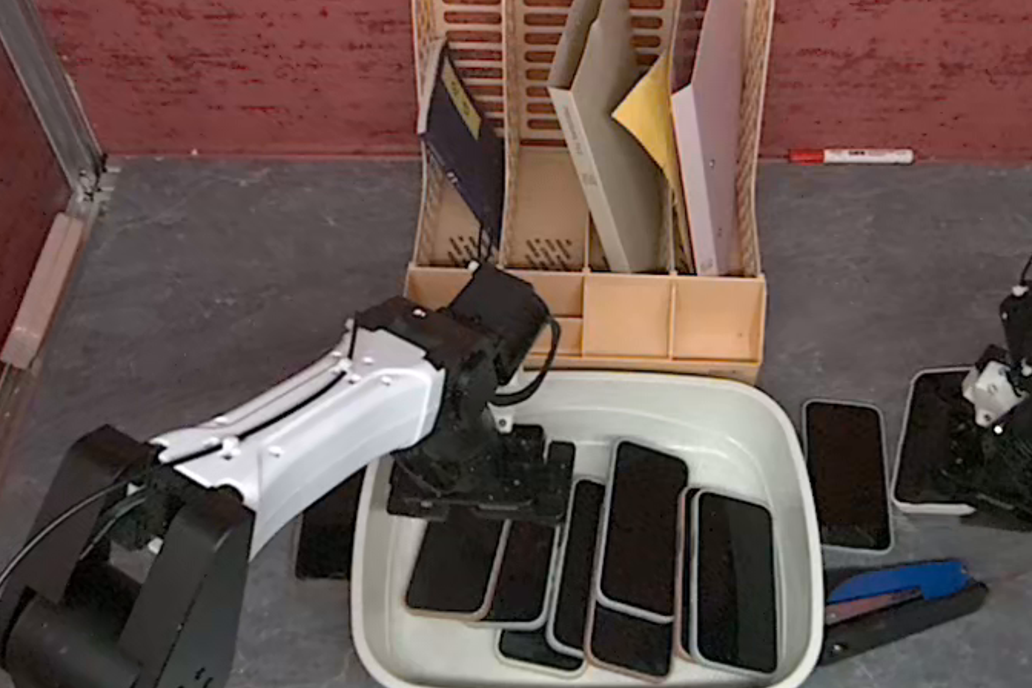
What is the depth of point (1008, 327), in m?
0.854
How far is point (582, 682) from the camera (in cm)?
87.2
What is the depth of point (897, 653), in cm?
88.9
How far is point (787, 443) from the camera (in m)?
0.930
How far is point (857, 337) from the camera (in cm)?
109.8
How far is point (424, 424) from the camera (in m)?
0.650
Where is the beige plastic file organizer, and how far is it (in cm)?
(596, 310), 104.3 cm
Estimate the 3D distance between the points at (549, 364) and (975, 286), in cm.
55.6
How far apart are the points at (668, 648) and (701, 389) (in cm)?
21.8
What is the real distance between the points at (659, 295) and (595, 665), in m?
0.333
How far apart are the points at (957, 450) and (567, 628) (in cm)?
33.6
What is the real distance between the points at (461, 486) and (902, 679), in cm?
39.4
